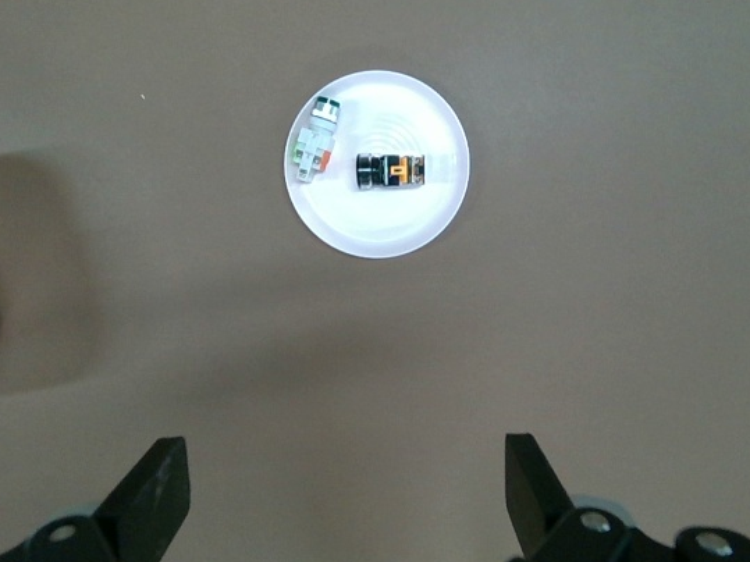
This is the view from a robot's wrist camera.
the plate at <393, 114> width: 184 mm
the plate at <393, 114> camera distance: 540 mm
